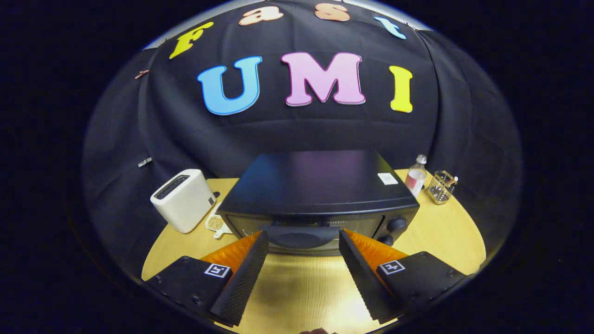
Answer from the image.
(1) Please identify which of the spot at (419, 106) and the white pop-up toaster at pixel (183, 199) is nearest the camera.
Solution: white pop-up toaster at pixel (183, 199)
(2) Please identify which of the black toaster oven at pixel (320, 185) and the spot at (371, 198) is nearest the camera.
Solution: spot at (371, 198)
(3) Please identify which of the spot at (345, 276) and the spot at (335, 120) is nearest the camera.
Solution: spot at (345, 276)
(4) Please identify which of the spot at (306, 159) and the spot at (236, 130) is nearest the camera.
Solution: spot at (306, 159)
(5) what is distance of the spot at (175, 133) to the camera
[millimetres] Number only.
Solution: 626
